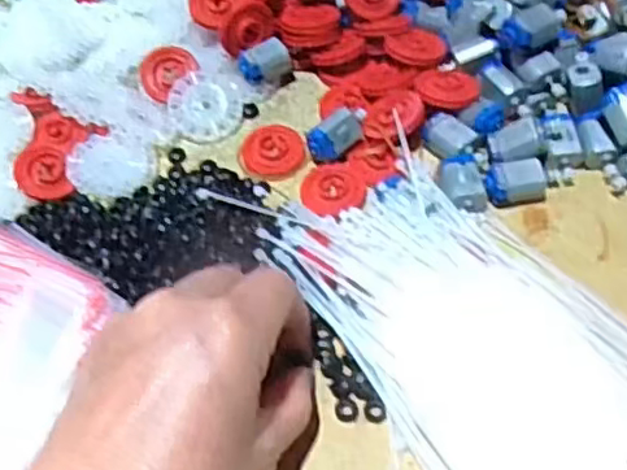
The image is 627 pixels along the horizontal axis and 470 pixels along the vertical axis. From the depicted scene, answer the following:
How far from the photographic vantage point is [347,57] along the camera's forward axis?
429 mm

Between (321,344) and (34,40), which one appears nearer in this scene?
(321,344)

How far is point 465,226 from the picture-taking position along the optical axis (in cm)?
36.1

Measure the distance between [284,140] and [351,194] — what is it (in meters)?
0.048

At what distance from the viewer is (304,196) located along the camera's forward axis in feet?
1.252

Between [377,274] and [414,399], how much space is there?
0.057 m

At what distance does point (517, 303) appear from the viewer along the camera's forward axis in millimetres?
341

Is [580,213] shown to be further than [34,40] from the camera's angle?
No

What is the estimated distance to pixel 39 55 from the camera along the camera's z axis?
16.56 inches

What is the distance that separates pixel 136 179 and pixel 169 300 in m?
0.141

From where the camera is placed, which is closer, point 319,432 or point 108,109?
point 319,432

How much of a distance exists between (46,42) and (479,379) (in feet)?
0.973

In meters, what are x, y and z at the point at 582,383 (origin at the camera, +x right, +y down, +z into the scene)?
(0.110, 0.061, 0.319)

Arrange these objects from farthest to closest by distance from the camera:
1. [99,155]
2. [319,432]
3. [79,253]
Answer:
[99,155] → [79,253] → [319,432]

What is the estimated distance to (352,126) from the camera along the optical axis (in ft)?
1.283

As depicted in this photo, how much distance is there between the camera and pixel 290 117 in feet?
1.357

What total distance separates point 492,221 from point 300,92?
0.133 metres

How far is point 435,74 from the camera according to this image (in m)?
0.403

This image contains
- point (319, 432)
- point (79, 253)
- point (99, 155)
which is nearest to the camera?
point (319, 432)

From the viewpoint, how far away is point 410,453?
305 mm

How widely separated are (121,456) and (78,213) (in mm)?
168

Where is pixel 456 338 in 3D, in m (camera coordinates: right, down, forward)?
(0.061, 0.044, 0.328)

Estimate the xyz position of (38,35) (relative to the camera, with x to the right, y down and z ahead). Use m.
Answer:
(-0.156, -0.113, 0.427)
